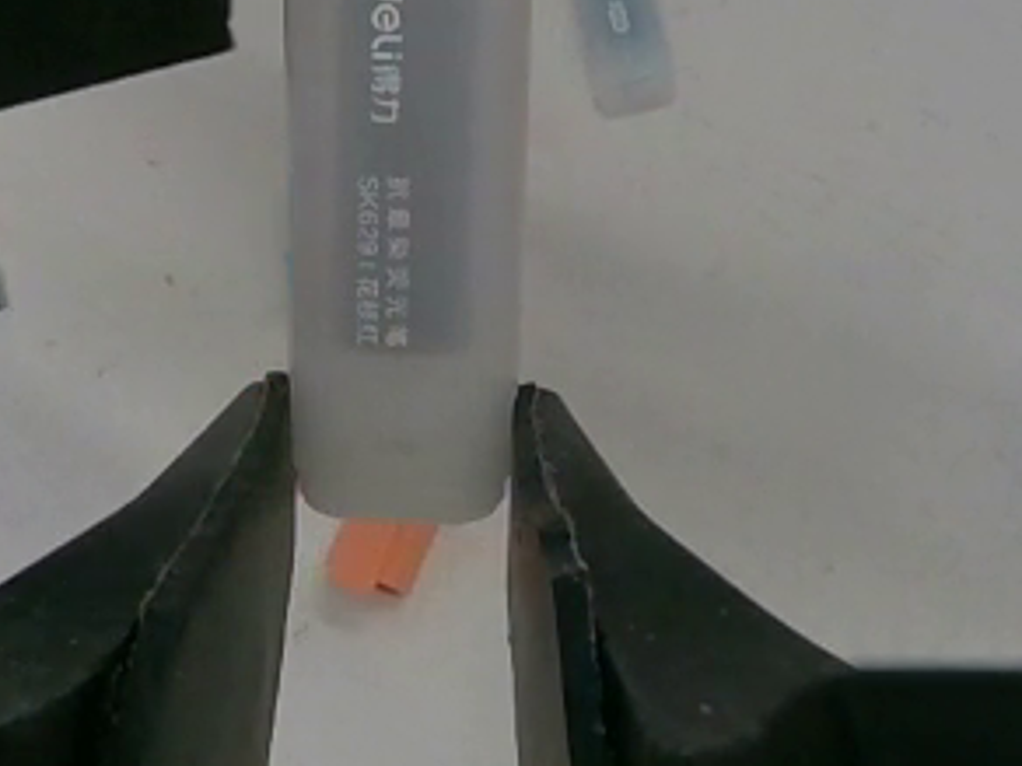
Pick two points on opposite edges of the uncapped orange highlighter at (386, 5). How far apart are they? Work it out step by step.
Physical size ≈ 2.3 cm
Edges: (285, 5), (530, 5)
Size in pixels = 530 - 285 = 245 px
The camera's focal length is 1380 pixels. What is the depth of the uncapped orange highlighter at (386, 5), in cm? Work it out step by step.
Distance = focal length · physical size / size in pixels = 1380 · 2.3 / 245 = 13.0 cm
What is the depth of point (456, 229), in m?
0.13
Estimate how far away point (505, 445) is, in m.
0.14
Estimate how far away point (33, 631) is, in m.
0.08
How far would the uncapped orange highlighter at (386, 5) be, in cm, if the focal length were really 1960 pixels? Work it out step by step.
Distance = focal length · physical size / size in pixels = 1960 · 2.3 / 245 = 18.4 cm
